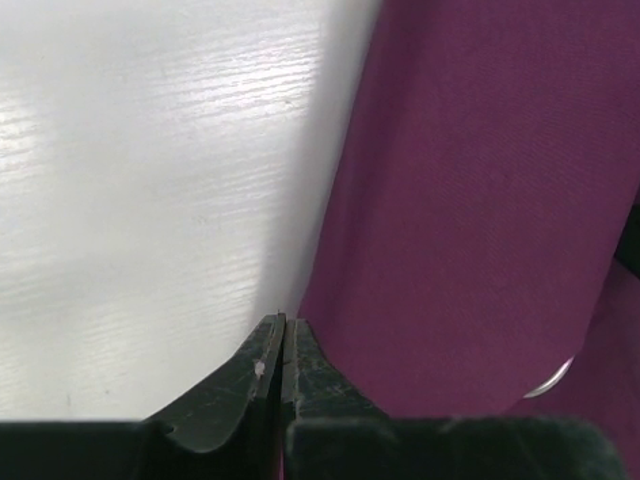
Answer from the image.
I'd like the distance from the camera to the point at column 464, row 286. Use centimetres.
25.6 cm
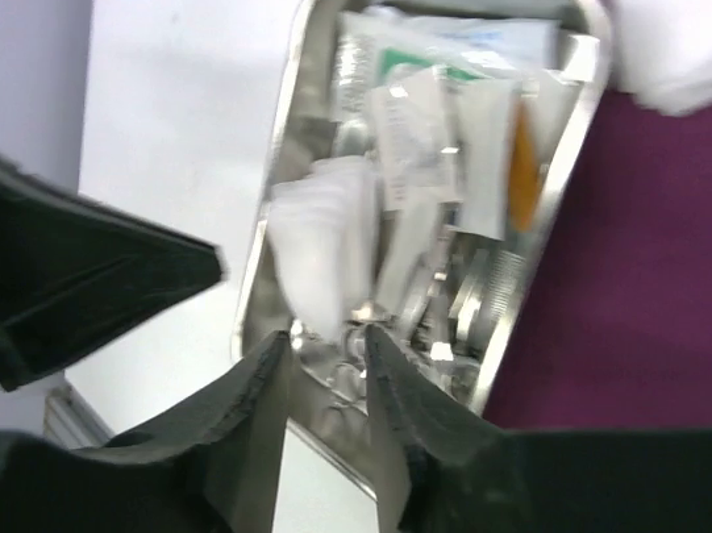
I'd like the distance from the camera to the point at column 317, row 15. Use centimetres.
26.3 cm
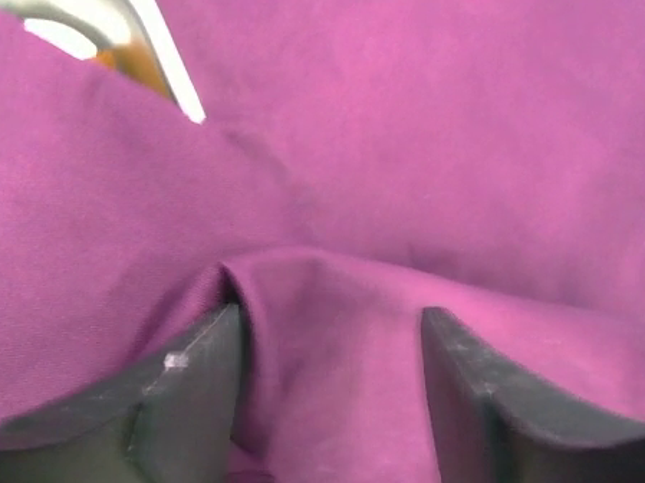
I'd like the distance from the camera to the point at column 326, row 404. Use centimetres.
17.6 cm
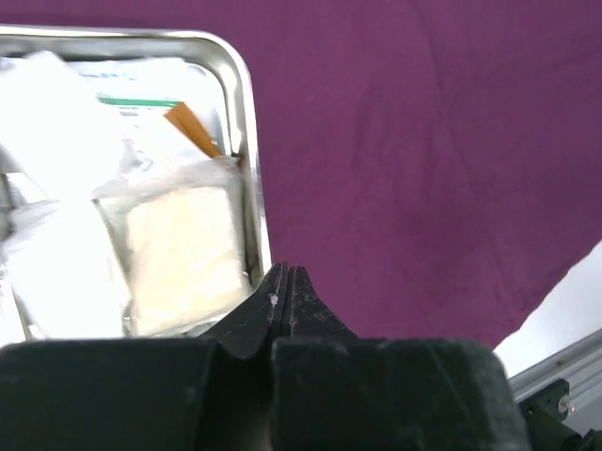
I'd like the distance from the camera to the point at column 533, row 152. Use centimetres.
43.5 cm
